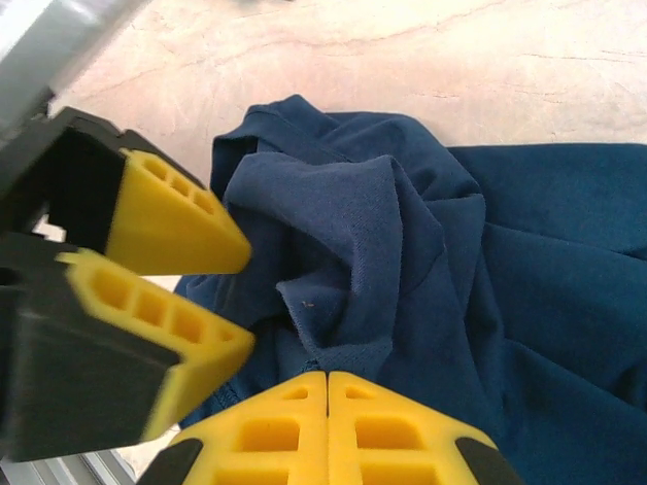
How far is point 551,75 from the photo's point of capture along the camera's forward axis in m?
0.27

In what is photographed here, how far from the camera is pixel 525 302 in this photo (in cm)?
19.1

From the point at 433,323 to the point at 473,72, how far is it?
20.4cm

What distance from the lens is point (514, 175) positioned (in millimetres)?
227

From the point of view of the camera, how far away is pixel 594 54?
0.26m

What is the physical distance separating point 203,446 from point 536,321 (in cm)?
17.3

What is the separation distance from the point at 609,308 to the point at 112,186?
21.0 cm

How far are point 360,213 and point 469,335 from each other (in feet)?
0.30

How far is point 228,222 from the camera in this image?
174 millimetres

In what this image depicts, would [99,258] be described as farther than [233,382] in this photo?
No

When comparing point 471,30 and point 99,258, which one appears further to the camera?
point 471,30

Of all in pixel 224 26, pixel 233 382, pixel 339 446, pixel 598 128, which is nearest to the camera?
pixel 339 446

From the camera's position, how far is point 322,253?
6.30 inches

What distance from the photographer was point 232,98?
14.78 inches

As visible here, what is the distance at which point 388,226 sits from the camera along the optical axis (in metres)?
0.14

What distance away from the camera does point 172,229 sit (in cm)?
16.4

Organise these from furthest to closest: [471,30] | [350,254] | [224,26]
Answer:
[224,26]
[471,30]
[350,254]

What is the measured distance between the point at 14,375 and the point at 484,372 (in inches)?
6.62

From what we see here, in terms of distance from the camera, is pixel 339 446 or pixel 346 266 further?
pixel 346 266

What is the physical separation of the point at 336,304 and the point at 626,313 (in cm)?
13.2

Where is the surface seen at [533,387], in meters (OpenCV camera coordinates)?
(0.093, 0.065, 0.179)

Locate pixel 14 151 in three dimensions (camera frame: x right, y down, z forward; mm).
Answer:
(-90, -26, 116)

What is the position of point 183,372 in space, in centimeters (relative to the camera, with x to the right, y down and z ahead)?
(-3.6, 3.3, 10.2)
